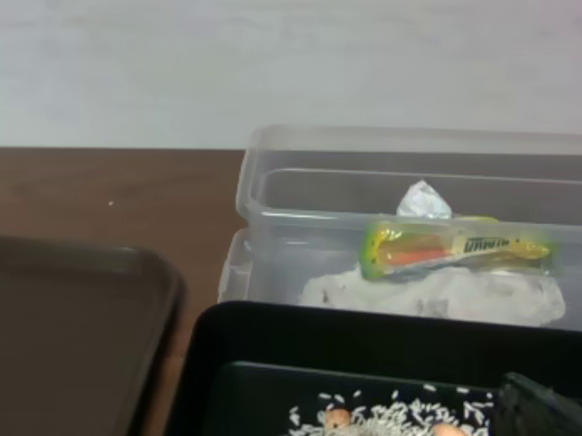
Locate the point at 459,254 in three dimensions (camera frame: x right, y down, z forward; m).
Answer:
(0.109, 0.025, 0.378)

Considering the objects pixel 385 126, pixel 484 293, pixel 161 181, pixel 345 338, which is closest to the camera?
pixel 345 338

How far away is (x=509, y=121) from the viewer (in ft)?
2.02

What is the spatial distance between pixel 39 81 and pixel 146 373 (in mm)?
396

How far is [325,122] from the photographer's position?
60.4cm

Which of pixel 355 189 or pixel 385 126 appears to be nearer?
pixel 355 189

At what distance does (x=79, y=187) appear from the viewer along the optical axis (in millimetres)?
513

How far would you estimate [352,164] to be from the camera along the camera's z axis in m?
0.40

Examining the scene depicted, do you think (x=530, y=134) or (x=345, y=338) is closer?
(x=345, y=338)

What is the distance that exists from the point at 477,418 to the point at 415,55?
38.2cm

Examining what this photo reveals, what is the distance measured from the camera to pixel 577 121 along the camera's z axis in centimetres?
62.1

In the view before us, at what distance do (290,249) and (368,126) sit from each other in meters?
0.26

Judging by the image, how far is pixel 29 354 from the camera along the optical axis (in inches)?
12.48

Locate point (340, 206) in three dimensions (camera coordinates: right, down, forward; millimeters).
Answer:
(34, -8, 404)

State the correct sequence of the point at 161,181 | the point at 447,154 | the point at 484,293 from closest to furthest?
the point at 484,293, the point at 447,154, the point at 161,181

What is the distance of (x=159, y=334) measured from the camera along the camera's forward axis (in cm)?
33.4

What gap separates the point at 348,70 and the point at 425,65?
0.08 m

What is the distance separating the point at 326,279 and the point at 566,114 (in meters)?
0.38

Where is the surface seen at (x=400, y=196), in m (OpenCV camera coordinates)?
(0.077, -0.015, 0.405)

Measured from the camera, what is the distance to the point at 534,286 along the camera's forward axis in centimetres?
37.0

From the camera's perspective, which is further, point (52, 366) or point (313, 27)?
point (313, 27)

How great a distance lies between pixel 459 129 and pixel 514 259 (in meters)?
0.27

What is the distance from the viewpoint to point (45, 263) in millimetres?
396
